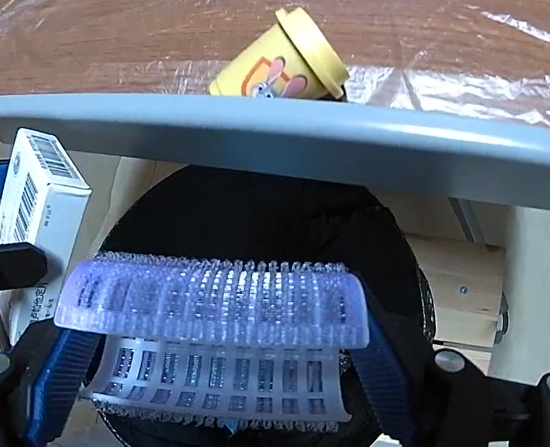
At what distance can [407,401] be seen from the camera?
70mm

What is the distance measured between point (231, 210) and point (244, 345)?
0.188m

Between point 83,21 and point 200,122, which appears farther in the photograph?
point 83,21

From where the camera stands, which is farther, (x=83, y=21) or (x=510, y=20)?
(x=83, y=21)

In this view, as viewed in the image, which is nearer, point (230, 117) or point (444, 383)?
point (444, 383)

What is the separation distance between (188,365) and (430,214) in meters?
0.812

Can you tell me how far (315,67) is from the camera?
0.399 feet

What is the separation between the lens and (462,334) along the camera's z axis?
1.421 ft

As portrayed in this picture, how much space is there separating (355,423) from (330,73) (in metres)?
0.189

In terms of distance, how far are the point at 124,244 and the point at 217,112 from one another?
174 mm

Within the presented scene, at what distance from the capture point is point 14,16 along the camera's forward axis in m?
0.226

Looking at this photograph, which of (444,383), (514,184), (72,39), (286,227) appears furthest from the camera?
(286,227)

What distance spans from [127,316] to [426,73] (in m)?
0.131

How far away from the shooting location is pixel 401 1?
0.155 m

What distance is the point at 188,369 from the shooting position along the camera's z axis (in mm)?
99

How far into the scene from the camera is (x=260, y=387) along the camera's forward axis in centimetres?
9.7

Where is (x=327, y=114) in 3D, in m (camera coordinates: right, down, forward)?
(0.017, -0.033, 0.123)

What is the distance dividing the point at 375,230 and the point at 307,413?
0.523 feet

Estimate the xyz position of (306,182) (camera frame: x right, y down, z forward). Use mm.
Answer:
(20, -25, 257)

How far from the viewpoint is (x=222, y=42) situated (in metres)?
0.168

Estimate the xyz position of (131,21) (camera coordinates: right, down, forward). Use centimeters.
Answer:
(-7.4, -10.6, 18.8)

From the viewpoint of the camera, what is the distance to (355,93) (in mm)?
145

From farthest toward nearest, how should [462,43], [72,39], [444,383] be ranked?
[72,39] > [462,43] > [444,383]
